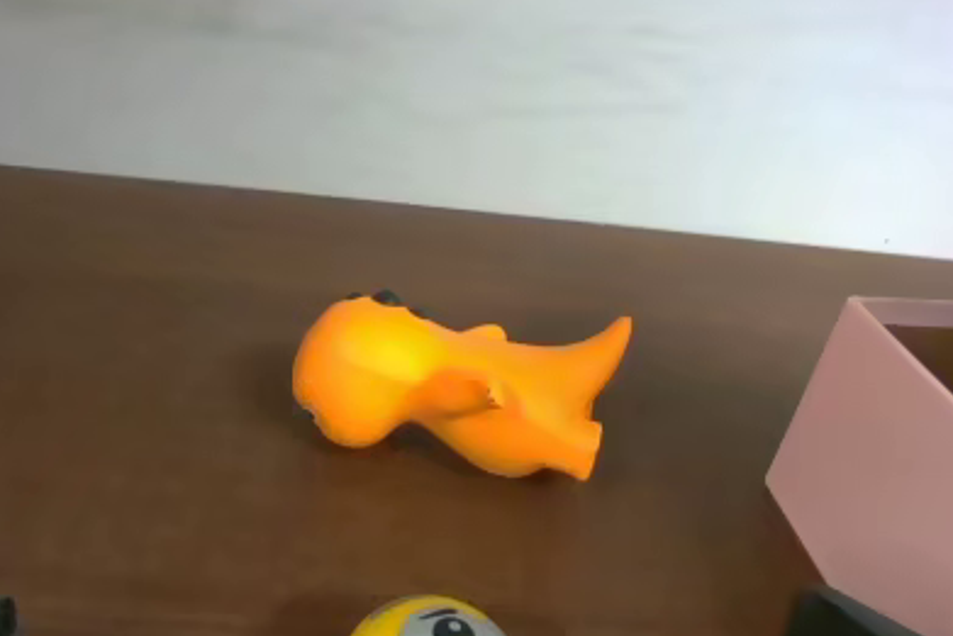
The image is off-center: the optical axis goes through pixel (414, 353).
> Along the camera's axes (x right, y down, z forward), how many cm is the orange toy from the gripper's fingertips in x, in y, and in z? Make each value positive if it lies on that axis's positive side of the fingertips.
(3.6, -1.6, 22.9)
